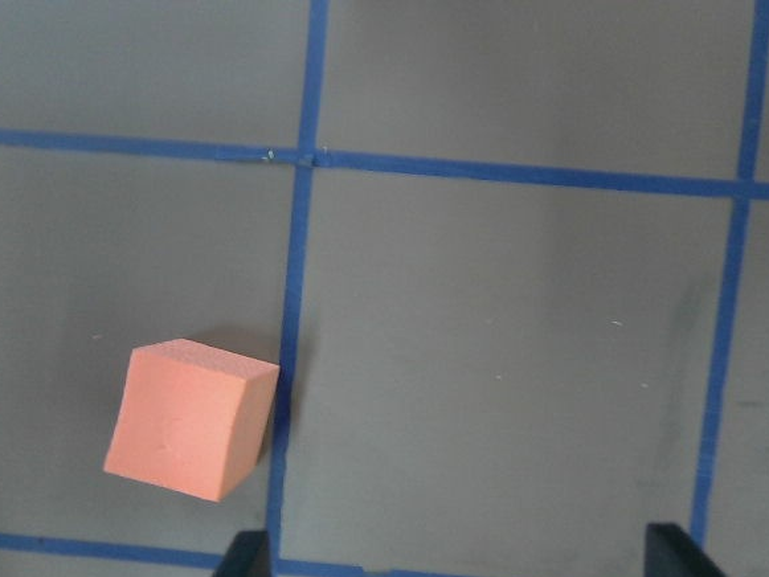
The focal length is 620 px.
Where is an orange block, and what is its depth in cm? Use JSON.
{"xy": [191, 418], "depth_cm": 29.3}
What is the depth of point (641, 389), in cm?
34.6
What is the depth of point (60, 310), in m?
0.355
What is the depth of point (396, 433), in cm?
35.3
